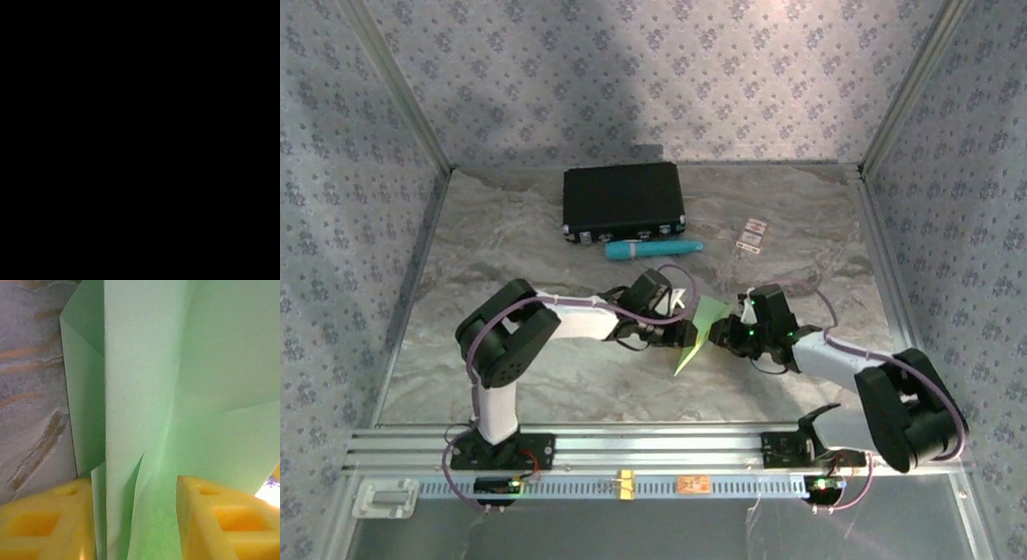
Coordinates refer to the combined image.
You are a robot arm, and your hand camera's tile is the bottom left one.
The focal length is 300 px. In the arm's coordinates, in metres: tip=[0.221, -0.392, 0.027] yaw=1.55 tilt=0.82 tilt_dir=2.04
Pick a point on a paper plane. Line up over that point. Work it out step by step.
Paper plane: pixel (188, 350)
Spot straight below the gripper: (132, 491)
Offset right in the image ≈ 0.019 m
Offset up in the image ≈ 0.044 m
Image right, in the arm's axes = (cos(yaw), sin(yaw)) = (cos(1.55), sin(1.55)) = (0.021, 1.000)
Image up, in the arm's axes = (-sin(yaw), cos(yaw)) = (-1.000, 0.021)
Move = offset right * image right + offset up * image up = 0.019 * (0.021, 1.000) + 0.044 * (-1.000, 0.021) = (-0.044, 0.020) m
New position = tip + move = (0.221, -0.392) + (-0.044, 0.020) = (0.177, -0.372) m
Distance to move = sqrt((-0.044)^2 + 0.020^2) = 0.048 m
Lined up already (within 0.02 m)? 0.048 >= 0.02, so no
